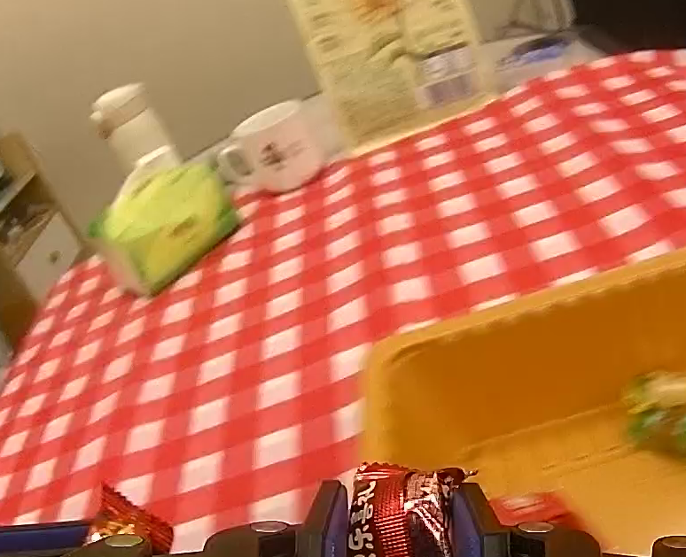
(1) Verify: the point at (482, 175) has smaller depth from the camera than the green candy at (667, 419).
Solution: No.
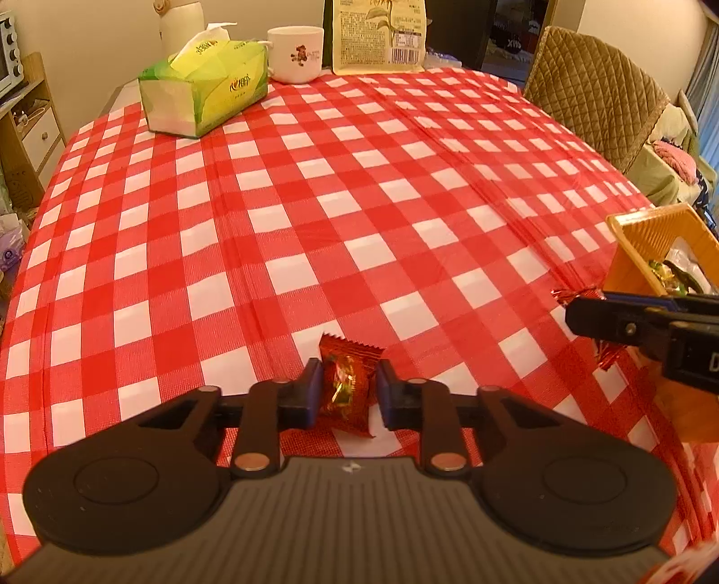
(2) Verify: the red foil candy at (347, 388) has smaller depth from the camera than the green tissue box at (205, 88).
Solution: Yes.
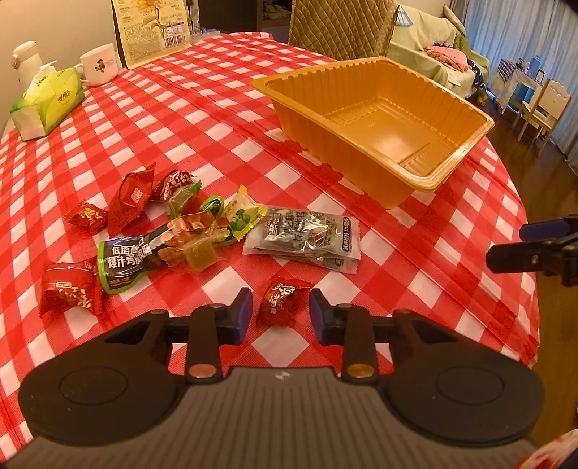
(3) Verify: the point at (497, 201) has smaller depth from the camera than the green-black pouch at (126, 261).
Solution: No.
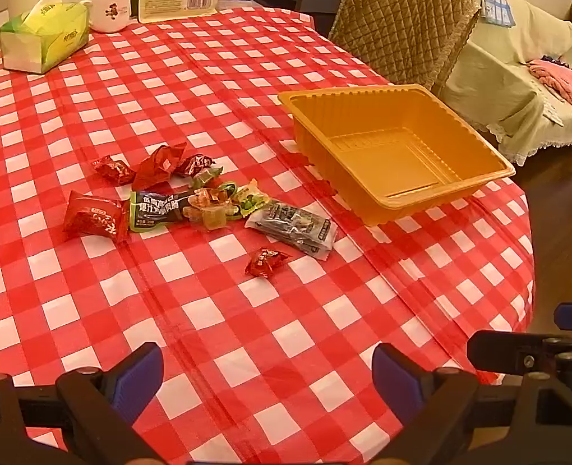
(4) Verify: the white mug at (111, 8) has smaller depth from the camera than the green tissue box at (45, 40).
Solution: No.
